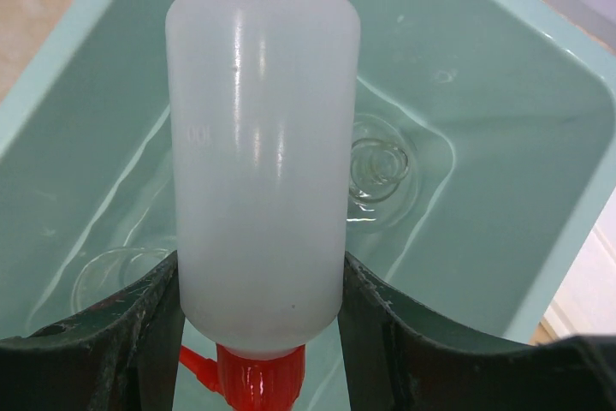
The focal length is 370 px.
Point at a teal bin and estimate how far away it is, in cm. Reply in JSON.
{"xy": [505, 96], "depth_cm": 19.2}
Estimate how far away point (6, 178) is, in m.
0.138
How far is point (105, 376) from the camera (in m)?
0.066
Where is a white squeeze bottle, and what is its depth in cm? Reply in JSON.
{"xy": [263, 53], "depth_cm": 9.4}
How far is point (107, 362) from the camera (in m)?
0.066
